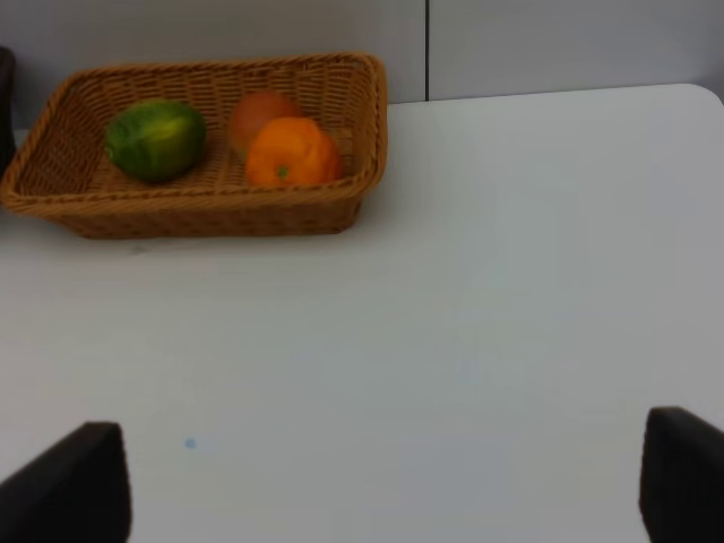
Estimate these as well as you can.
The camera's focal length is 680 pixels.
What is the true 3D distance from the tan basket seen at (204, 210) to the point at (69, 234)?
about 138 mm
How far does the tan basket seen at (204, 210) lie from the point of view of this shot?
about 516 mm
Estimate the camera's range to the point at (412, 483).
about 399 mm
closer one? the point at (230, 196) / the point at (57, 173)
the point at (230, 196)
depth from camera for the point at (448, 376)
about 448 mm
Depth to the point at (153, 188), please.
about 589 mm
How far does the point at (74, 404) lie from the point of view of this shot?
about 457 mm
